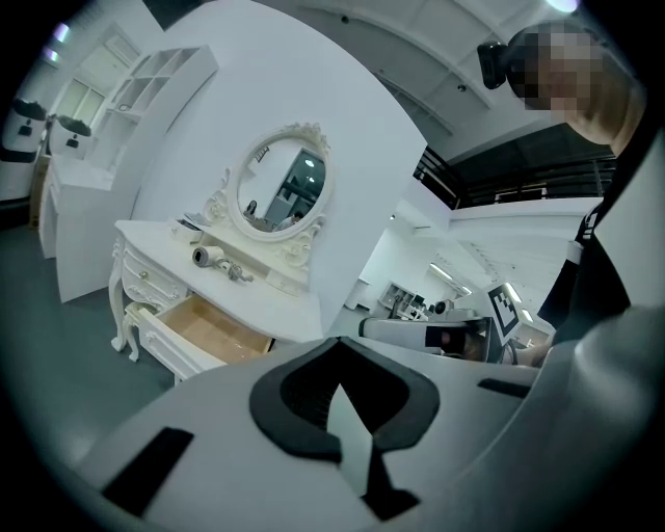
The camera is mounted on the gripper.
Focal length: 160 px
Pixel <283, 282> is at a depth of 72.4 centimeters.
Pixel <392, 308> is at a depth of 377.8 centimeters.
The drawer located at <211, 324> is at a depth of 46.2 centimeters.
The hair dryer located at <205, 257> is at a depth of 49.3 centimeters.
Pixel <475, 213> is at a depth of 202.0 centimeters.
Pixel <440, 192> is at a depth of 276.9 centimeters.
